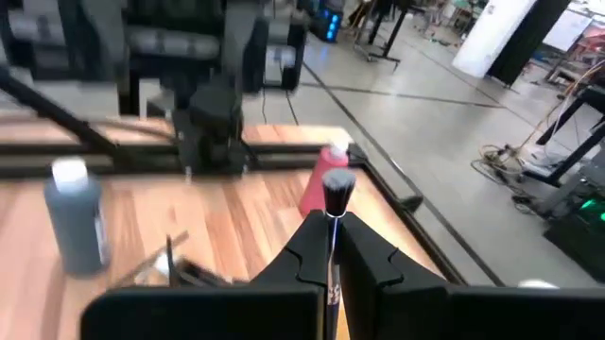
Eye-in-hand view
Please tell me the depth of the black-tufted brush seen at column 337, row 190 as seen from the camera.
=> 0.095 meters
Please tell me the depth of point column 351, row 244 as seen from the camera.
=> 0.080 meters
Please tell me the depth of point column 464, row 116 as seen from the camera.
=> 4.229 meters
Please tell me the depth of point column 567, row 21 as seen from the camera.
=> 5.183 meters
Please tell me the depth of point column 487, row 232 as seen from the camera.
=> 2.287 meters
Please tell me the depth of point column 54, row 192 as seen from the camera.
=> 0.303 meters
